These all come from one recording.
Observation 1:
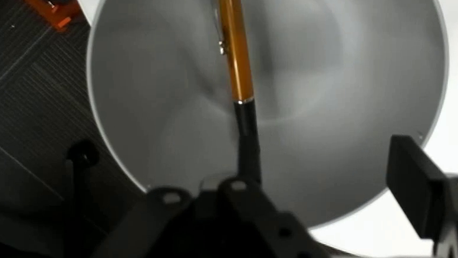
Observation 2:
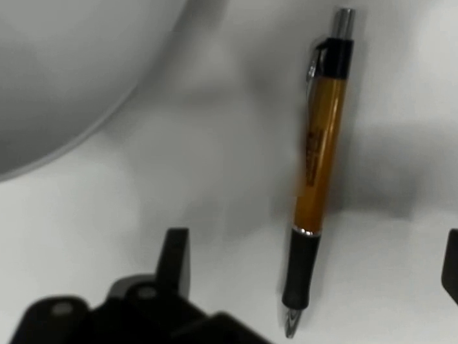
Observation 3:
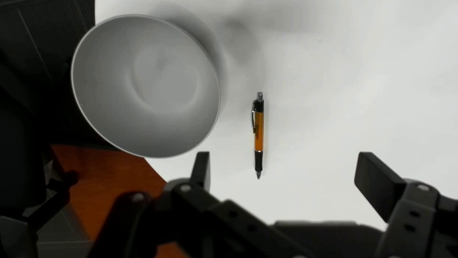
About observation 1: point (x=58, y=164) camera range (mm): 1162
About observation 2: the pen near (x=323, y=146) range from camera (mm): 185
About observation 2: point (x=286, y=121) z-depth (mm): 193
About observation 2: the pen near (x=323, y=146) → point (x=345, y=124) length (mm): 16
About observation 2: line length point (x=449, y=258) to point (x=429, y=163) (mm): 53
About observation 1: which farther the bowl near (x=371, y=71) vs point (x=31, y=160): point (x=31, y=160)
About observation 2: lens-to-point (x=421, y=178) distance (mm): 198
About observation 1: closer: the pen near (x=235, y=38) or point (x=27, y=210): pen near (x=235, y=38)
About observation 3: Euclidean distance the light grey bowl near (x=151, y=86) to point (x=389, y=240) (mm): 337
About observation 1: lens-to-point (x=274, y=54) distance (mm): 258
